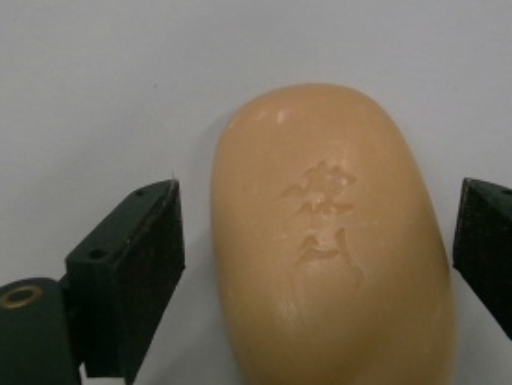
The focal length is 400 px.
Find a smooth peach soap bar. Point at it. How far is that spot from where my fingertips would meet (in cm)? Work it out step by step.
Where the fingertips would meet: at (311, 208), depth ≈ 11.4 cm
Smooth peach soap bar: at (333, 245), depth ≈ 9.4 cm
Forward = object depth − fingertip depth = 9.4 − 11.4 = -2.0 cm
Right of the fingertips ≈ 0.4 cm
Down from the fingertips ≈ 0.7 cm
Total distance = √(forward² + right² + down²) = √((-2.0)² + 0.4² + 0.7²) = 2.2 cm
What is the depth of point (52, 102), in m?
0.142
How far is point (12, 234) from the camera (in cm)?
12.4
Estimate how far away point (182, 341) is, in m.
0.111
